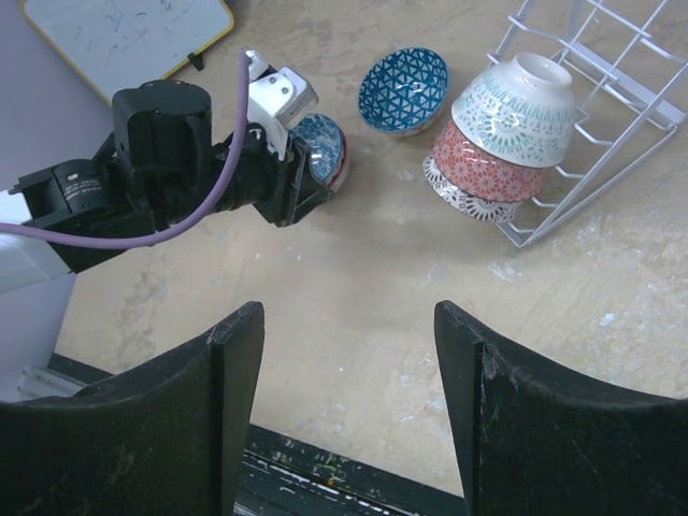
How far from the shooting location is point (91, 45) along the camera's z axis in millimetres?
742

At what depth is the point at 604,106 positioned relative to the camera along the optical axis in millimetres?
465

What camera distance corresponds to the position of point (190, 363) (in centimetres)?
8.8

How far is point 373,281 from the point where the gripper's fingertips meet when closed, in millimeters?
383

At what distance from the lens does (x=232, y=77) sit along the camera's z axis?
73.5 centimetres

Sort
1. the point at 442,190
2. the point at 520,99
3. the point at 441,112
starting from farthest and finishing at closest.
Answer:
the point at 441,112 > the point at 442,190 > the point at 520,99

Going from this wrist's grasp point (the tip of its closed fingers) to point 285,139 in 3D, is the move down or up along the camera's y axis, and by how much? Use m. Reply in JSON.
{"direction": "up", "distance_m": 0.129}

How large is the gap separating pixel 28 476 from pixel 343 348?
1.609ft

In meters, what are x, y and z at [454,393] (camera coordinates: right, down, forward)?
(0.030, 0.038, 0.122)

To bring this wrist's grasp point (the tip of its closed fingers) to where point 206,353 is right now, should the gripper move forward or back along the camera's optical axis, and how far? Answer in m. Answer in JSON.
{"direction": "back", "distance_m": 0.054}

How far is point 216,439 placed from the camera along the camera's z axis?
9.5cm

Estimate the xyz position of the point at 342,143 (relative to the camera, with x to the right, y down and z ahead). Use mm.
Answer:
(-12, -155, 544)

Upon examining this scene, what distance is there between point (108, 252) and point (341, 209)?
1.000ft

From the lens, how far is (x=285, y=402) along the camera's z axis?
543 millimetres

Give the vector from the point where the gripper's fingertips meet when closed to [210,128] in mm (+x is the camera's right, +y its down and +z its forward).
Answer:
(-112, -125, 188)

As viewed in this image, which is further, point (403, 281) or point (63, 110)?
point (63, 110)

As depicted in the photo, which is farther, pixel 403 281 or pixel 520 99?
pixel 403 281

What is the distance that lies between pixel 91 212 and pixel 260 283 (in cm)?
30.2

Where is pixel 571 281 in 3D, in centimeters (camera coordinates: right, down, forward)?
(23.0, 1.8, 43.8)

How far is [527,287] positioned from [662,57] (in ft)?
0.952

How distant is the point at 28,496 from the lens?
1.74 inches

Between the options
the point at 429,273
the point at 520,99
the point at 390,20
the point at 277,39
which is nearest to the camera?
the point at 520,99

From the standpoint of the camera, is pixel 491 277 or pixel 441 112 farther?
pixel 441 112

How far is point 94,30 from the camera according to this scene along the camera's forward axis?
728 millimetres

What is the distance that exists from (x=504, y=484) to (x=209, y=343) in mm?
72

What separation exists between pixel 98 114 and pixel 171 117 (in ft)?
2.156

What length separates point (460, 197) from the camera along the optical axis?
1.320ft
